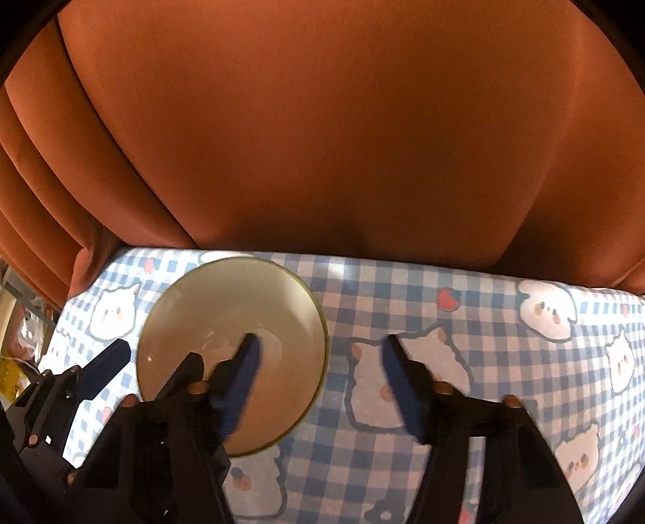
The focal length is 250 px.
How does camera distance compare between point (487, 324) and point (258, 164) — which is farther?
point (487, 324)

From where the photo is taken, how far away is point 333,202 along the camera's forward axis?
0.177 m

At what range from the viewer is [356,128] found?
0.123 metres

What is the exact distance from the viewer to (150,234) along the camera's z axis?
0.230 meters

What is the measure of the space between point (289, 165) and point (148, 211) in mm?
160

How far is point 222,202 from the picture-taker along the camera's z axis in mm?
192

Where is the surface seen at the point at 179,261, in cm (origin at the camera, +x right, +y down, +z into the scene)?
(-16.1, -1.8, 25.1)

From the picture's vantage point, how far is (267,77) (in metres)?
0.100

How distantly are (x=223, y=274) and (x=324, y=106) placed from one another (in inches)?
4.68

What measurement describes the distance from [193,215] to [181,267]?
0.070 m

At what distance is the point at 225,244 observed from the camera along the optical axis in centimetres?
24.5

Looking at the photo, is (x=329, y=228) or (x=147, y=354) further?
(x=329, y=228)

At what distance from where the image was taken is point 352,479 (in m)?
0.127

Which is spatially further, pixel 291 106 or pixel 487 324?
pixel 487 324

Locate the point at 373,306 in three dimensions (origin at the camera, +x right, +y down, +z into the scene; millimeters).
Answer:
(44, 25, 203)

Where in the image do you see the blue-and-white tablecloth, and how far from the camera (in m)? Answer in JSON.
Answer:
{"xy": [444, 306], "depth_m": 0.195}

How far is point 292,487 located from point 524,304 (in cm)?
25.5

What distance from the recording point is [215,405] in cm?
7.2
